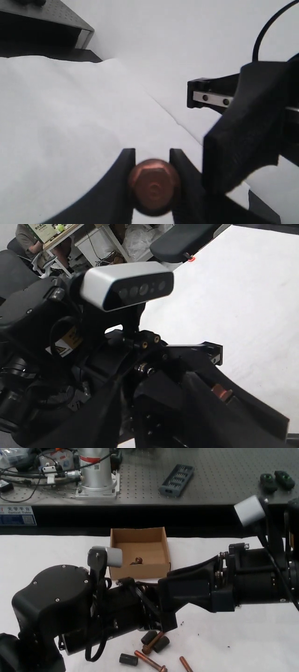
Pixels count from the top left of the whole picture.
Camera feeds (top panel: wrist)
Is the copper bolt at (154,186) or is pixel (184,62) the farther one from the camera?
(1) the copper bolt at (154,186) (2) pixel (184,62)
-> 2
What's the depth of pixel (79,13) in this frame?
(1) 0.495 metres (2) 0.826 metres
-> 2
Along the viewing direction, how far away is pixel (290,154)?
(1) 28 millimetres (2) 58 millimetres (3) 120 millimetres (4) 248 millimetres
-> 3
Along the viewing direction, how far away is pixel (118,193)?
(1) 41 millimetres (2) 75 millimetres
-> 2
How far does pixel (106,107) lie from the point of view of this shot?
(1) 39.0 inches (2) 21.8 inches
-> 2
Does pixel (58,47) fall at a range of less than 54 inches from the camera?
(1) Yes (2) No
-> 1
